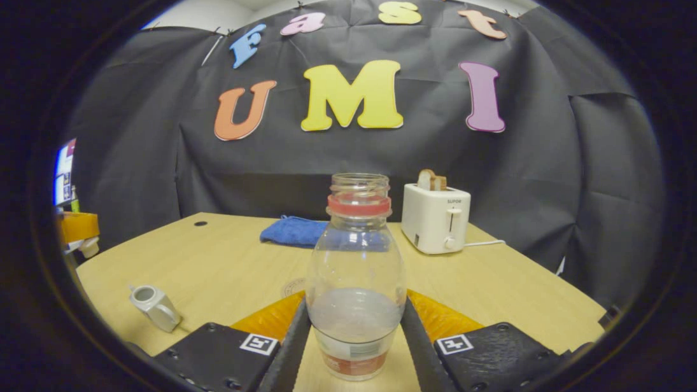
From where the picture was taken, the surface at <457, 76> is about 52 centimetres away.
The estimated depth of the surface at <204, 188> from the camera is 80 centimetres.
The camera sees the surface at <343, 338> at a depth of 9 centimetres.
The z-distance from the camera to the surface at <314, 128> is 67 centimetres.
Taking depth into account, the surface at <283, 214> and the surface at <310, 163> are 24 centimetres apart.
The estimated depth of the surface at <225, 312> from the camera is 21 centimetres.
